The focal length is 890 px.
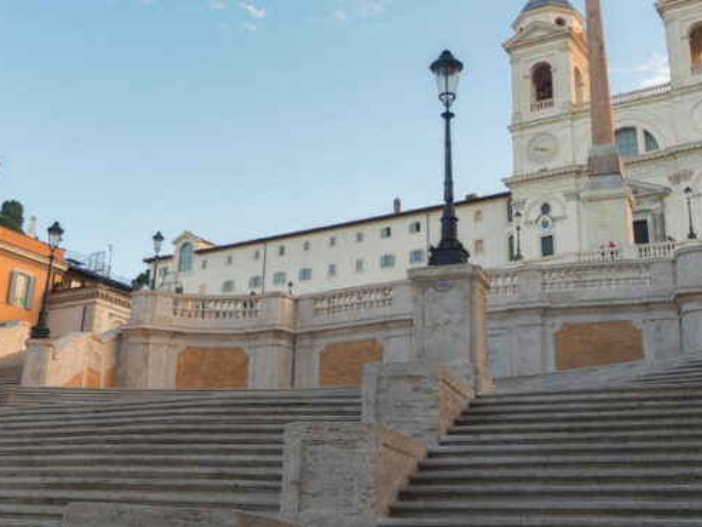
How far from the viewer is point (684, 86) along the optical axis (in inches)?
2548

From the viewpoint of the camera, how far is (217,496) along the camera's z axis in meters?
8.38

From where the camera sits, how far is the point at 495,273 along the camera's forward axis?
2289cm

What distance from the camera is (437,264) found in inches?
499

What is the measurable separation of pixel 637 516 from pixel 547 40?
67.3m

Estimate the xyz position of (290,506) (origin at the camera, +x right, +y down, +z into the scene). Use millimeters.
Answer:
(-524, 2085, 7629)

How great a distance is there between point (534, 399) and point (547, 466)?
2.19 meters

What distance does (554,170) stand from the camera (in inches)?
2537

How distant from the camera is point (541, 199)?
212ft

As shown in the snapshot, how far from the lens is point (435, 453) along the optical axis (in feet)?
29.5

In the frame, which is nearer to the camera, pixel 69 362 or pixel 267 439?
pixel 267 439

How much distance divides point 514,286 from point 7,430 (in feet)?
44.1

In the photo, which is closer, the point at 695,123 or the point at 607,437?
the point at 607,437

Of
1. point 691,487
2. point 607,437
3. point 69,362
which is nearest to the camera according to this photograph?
point 691,487

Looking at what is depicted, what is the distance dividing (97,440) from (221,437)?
1.81 m

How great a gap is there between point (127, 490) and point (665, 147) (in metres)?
61.1

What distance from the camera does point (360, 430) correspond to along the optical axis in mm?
7761

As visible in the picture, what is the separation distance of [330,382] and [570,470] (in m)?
15.2

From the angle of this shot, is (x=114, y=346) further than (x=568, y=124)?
No

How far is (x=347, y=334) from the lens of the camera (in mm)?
23174

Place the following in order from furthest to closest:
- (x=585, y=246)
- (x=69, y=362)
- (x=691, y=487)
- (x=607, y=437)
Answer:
1. (x=585, y=246)
2. (x=69, y=362)
3. (x=607, y=437)
4. (x=691, y=487)

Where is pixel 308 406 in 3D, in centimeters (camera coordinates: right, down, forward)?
(-54, 181, 1129)

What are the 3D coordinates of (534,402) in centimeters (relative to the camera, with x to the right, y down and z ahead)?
(214, 162, 1050)
